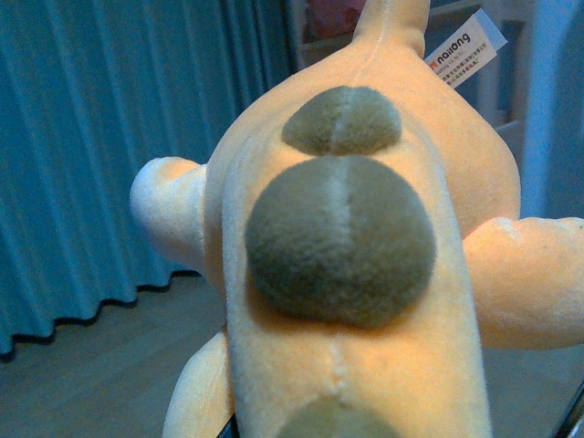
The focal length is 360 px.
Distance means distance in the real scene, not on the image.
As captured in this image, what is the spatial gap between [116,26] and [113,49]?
6.9cm

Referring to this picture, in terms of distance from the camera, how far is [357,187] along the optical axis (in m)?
0.077

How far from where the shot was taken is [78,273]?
118.1 centimetres

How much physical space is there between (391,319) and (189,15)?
1.377 m

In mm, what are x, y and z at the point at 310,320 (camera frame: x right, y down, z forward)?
(4, 22, 80)

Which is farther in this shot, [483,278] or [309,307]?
[483,278]

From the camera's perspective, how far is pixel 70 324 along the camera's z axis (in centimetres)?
122.5

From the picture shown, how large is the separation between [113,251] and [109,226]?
0.088 m

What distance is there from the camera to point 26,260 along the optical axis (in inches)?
42.33

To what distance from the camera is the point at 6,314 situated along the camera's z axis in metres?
1.093

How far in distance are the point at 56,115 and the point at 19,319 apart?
635 mm

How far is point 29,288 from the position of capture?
1088 millimetres

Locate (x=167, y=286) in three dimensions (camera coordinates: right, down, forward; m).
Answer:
(-0.476, 0.240, 1.384)

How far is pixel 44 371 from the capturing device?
40.28 inches

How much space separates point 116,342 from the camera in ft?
3.619

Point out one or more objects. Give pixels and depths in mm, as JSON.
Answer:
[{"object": "plush toy", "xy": [347, 247], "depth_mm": 73}]

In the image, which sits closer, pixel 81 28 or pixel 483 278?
pixel 483 278

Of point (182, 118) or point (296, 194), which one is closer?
point (296, 194)
